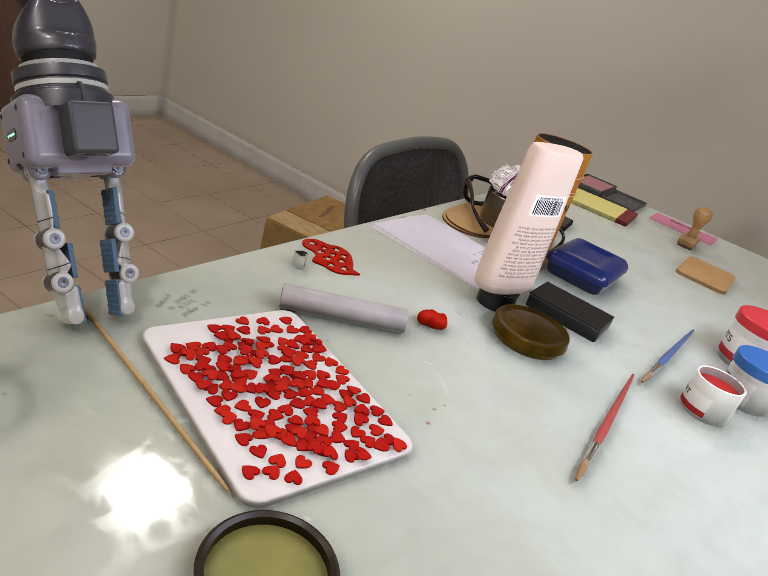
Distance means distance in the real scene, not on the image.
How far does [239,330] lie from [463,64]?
80.44 inches

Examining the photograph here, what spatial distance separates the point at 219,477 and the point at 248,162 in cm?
283.7

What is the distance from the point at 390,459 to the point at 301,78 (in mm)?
2589

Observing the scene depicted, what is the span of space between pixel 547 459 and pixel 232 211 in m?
2.231

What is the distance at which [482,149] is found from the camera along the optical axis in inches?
93.26

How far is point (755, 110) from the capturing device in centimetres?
184.5

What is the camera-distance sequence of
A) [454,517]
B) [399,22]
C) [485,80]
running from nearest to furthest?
[454,517], [485,80], [399,22]

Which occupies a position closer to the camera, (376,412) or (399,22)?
(376,412)

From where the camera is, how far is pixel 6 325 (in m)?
0.465

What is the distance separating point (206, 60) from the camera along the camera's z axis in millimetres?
3102

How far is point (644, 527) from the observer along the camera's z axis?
0.466m

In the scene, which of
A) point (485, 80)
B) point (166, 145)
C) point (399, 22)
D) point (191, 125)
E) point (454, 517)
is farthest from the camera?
point (191, 125)

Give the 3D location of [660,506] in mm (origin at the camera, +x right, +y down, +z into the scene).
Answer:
(215, 170, 492)

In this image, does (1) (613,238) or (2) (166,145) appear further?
(2) (166,145)

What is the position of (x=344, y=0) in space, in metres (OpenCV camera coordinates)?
(-0.160, -1.167, 2.567)

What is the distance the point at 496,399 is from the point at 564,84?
6.039 ft

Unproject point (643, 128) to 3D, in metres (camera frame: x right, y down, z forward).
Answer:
(0.833, -0.512, 2.031)

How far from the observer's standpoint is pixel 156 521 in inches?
14.05

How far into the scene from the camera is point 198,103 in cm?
320.6

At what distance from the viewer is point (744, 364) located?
0.656m

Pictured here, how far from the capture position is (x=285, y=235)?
5.918ft

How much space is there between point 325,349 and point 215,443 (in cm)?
14.6
